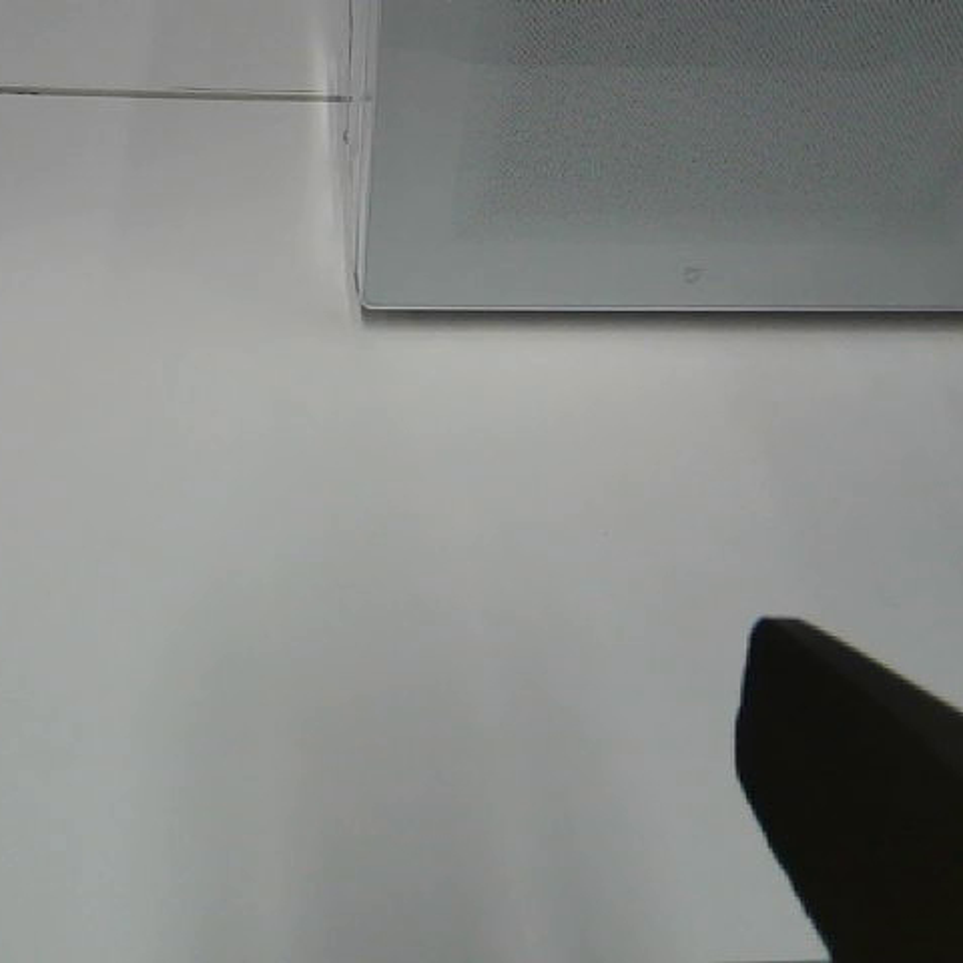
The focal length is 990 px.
How far away does the microwave located at column 562, row 155 sit from the point where this was shot? (in centimeters) Digits only.
Answer:
45.1
Before grasping the microwave located at column 562, row 155, what lateral and vertical alignment move is needed? (in centimeters) Digits only. Use signs: + is right and up.
Answer:
10.1, 3.2
